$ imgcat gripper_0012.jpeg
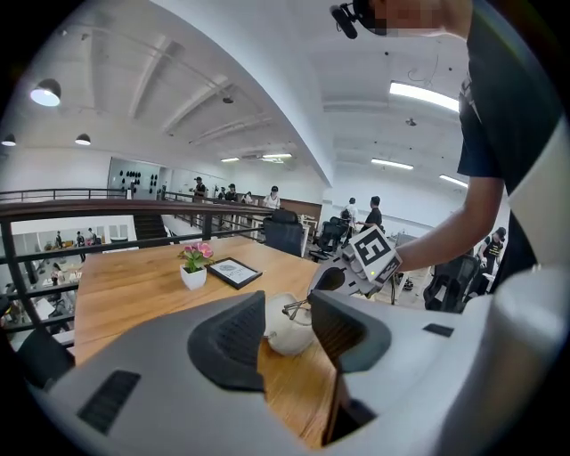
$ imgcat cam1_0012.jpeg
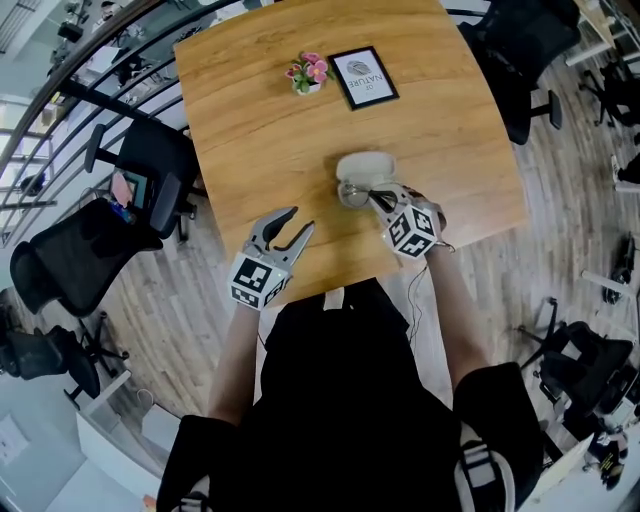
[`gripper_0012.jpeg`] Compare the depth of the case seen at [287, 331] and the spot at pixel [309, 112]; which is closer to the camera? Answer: Measured from the camera, the closer of the case seen at [287, 331] and the spot at pixel [309, 112] is the case seen at [287, 331].
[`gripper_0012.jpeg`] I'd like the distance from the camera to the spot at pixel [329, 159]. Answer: The distance from the camera to the spot at pixel [329, 159] is 3.4 metres.
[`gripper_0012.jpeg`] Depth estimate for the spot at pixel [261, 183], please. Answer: The range from the camera to the spot at pixel [261, 183] is 5.5 metres.
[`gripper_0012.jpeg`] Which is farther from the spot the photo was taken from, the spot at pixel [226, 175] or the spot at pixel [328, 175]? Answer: Between the spot at pixel [226, 175] and the spot at pixel [328, 175], the object deeper in the scene is the spot at pixel [226, 175].
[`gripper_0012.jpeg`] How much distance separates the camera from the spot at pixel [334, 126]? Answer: The camera sees the spot at pixel [334, 126] at a depth of 2.9 metres.
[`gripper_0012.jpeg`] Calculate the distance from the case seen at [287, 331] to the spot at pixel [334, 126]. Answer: Measured in 3D, the distance from the case seen at [287, 331] to the spot at pixel [334, 126] is 4.0 metres.
